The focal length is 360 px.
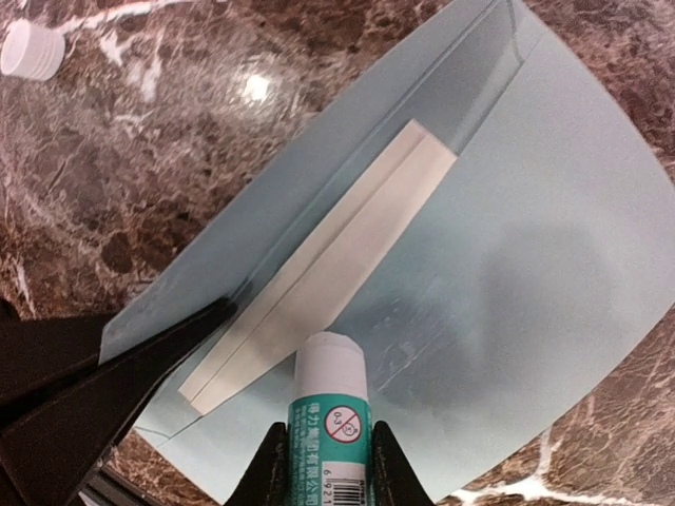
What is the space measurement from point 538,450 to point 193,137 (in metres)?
0.167

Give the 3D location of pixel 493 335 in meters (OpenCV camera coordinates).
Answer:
(0.051, 0.025, 0.103)

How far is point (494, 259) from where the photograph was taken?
9.9cm

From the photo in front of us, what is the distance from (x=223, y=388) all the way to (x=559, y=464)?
135mm

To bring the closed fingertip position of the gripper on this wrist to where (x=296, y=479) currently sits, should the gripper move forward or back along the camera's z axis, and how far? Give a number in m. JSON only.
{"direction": "back", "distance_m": 0.026}

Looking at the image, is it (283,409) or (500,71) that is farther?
(283,409)

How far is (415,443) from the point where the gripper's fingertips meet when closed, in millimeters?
40

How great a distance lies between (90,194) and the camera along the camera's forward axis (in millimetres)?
121

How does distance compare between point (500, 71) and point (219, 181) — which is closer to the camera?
point (500, 71)

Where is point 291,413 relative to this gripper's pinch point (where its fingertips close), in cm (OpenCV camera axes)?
(-1.0, -0.9, -0.4)

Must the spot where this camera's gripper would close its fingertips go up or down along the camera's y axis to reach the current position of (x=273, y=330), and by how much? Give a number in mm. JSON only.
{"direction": "up", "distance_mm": 27}

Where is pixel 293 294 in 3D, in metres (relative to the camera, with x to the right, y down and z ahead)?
(-0.011, 0.013, 0.111)

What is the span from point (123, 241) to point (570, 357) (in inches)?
6.44

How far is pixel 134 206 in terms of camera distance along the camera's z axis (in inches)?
4.62

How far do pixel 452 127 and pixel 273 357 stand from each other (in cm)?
9.1

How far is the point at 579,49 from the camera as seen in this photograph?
81mm

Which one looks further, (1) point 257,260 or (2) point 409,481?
(1) point 257,260

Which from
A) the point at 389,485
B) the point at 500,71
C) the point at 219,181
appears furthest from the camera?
the point at 219,181

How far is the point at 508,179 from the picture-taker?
0.094 meters

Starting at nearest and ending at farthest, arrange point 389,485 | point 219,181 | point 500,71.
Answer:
point 389,485 < point 500,71 < point 219,181

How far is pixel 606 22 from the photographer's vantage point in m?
0.076

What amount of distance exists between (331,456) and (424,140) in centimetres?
8.5

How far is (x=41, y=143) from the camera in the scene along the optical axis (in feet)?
0.401

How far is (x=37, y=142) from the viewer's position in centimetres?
12.3

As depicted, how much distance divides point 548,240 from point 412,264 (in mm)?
43

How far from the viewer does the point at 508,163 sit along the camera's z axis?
0.093 m

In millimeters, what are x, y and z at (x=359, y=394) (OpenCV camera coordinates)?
(8, 38, 91)
